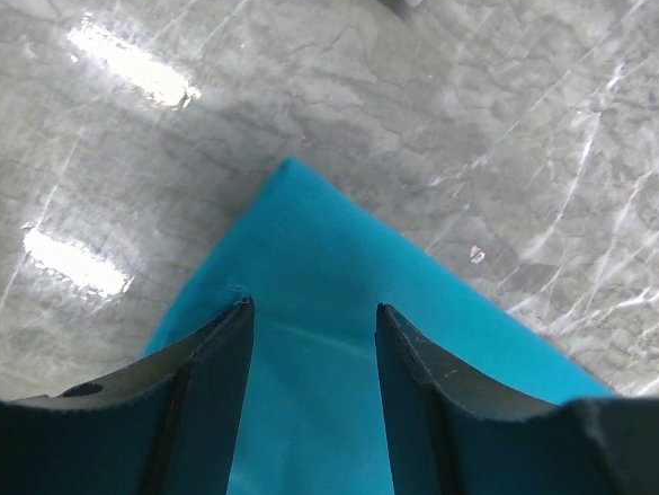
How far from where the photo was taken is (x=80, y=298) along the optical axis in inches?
5.43

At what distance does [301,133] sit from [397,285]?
6.5 centimetres

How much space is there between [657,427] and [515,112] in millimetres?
154

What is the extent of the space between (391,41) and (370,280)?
3.21 inches

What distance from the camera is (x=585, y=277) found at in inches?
7.59

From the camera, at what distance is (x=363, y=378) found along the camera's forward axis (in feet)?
0.559

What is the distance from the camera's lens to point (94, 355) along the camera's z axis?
143 millimetres

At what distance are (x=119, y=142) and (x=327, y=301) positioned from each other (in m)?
0.084

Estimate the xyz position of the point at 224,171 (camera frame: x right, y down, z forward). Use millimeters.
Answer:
(-33, -24, 141)

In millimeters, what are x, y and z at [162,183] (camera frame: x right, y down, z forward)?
(-52, -20, 137)

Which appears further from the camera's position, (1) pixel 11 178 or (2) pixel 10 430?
(1) pixel 11 178

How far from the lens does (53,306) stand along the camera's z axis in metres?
0.136

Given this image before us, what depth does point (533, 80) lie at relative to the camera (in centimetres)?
16.4

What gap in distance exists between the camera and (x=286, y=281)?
0.153 meters

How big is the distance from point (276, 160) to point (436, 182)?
0.059 meters

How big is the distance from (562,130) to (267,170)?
11.7cm

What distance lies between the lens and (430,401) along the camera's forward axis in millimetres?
71

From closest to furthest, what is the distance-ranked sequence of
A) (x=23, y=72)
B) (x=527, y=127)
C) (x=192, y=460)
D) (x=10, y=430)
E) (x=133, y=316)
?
(x=10, y=430), (x=192, y=460), (x=23, y=72), (x=133, y=316), (x=527, y=127)

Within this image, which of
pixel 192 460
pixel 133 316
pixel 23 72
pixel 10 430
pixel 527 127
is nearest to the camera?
pixel 10 430

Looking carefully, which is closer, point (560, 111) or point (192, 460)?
point (192, 460)

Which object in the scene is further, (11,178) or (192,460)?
(11,178)

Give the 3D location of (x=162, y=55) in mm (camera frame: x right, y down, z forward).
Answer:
(-49, -56, 129)

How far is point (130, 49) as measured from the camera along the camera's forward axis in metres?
0.126
